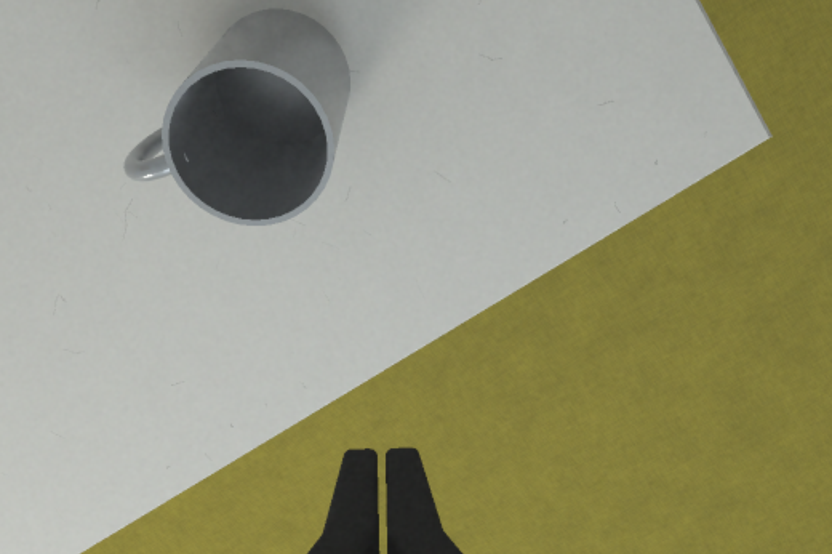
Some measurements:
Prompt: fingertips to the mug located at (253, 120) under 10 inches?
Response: Nope

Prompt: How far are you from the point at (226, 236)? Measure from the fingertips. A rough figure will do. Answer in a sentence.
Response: It measures 17 inches.

